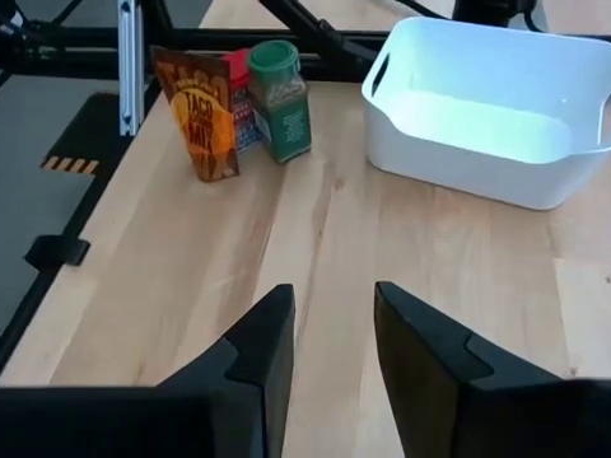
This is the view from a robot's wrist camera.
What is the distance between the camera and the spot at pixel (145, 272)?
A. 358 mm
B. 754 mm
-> A.
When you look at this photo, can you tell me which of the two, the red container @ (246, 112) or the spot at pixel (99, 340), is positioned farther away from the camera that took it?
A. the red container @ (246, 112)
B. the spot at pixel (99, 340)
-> A.
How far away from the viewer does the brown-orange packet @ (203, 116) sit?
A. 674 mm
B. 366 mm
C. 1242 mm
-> B.
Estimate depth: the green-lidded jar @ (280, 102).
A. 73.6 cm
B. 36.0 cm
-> B.
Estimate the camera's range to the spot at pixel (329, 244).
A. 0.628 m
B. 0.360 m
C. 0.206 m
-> B.
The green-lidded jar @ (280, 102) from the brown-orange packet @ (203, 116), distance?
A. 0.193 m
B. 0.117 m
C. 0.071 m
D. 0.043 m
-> C.
